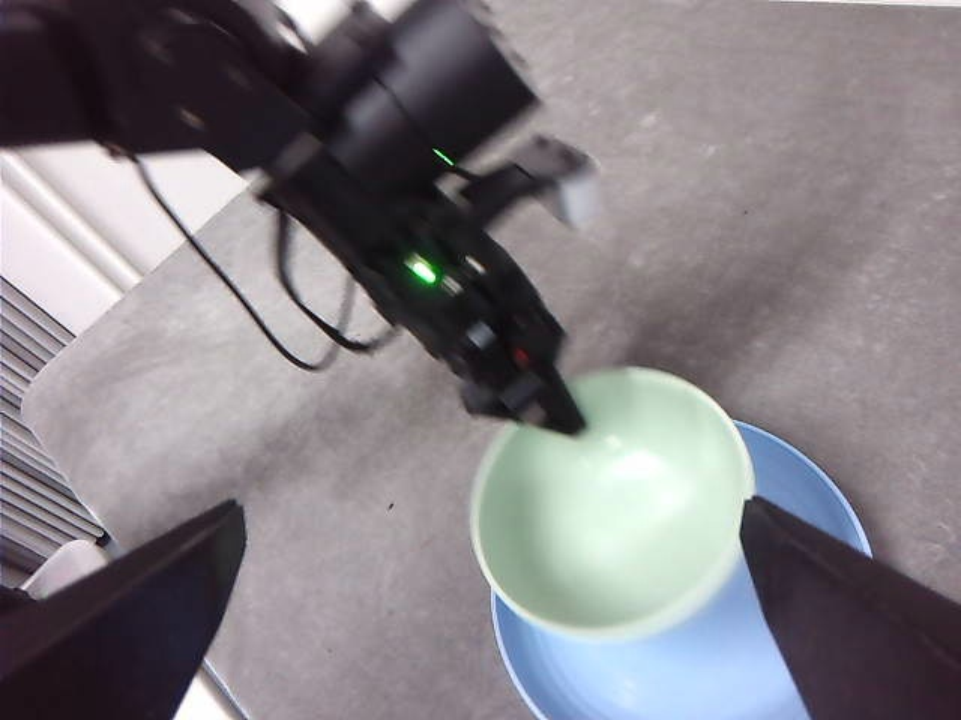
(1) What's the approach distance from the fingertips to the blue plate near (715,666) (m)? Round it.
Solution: The blue plate near (715,666) is 0.16 meters ahead.
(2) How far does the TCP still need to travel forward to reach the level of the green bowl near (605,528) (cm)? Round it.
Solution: Roughly 18 centimeters ahead of the tips.
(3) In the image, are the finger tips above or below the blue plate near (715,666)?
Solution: In the image, the finger tips are above the blue plate near (715,666).
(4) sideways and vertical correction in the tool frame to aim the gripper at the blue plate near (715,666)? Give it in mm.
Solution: It's 114 millimeters to the right and 203 millimeters down in the gripper's frame.
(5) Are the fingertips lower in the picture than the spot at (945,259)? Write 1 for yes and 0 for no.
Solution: 1.
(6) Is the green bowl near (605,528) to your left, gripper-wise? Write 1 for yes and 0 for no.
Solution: 0
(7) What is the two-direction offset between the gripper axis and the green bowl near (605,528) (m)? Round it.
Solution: The in-plane displacement from the gripper axis to the green bowl near (605,528) amounts to 0.06 meters to the right and 0.13 meters down.
